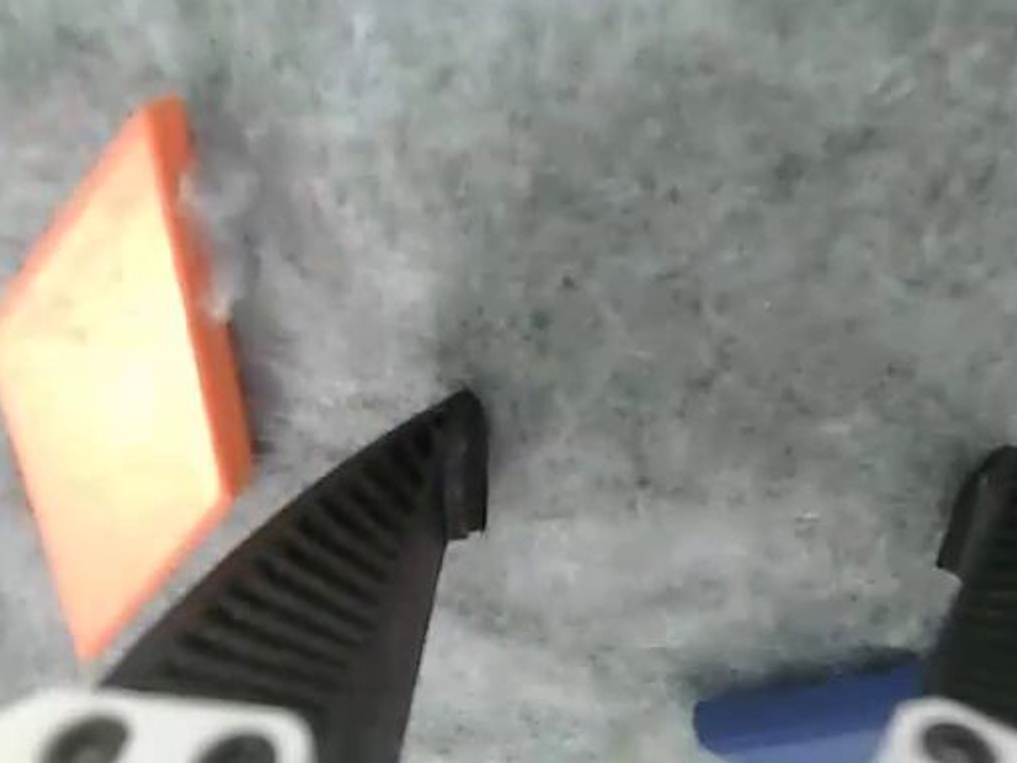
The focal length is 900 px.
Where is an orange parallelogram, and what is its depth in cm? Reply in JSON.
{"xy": [109, 373], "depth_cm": 10.8}
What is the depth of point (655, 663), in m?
0.13
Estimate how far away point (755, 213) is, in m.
0.11
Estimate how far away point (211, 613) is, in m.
0.08
